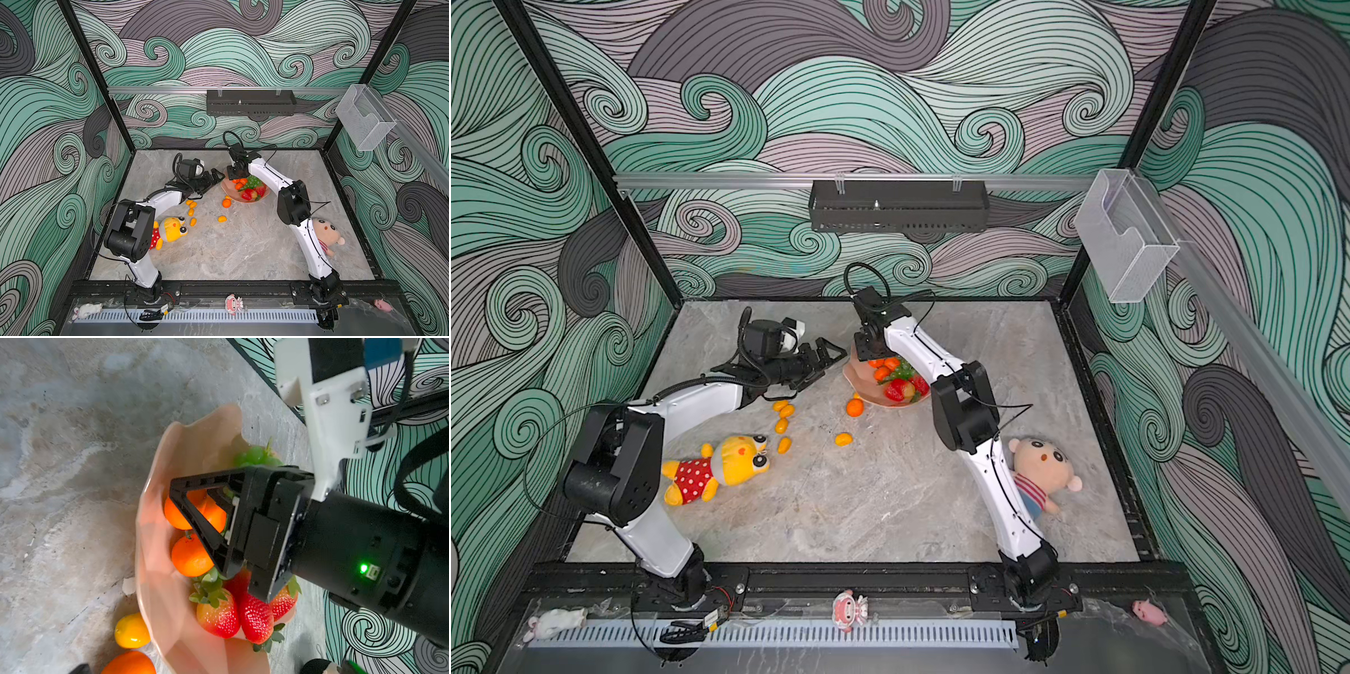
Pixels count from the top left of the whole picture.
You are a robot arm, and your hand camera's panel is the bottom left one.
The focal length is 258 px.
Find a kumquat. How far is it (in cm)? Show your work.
Location: (132, 630)
Endpoints: (125, 616), (136, 648)
Size in pixels = √((136 - 125)² + (648 - 616)²) = 34 px
Physical size ≈ 2.5 cm
Distance = focal length × physical size / size in pixels = 258 × 2.5 / 34 = 19.0 cm
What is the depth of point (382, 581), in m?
0.129
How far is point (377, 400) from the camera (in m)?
0.611
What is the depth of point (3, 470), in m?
0.156
